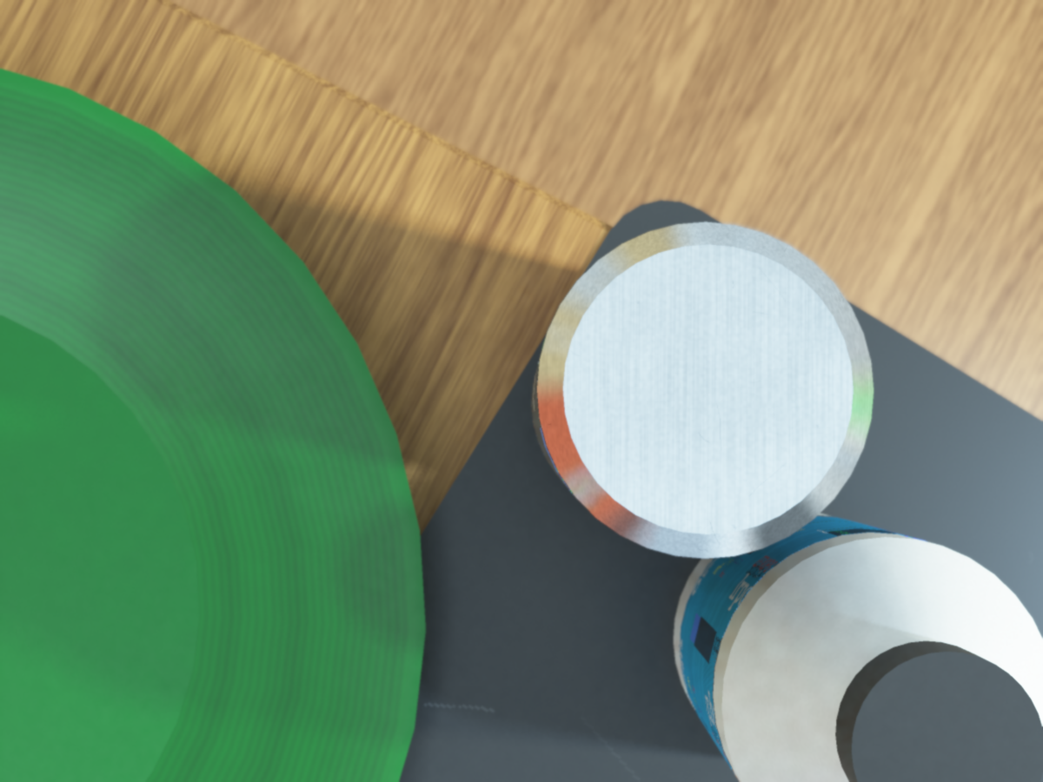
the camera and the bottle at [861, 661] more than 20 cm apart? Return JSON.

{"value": true}

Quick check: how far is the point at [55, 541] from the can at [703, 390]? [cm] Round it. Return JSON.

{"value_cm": 19}

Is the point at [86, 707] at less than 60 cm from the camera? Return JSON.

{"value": true}

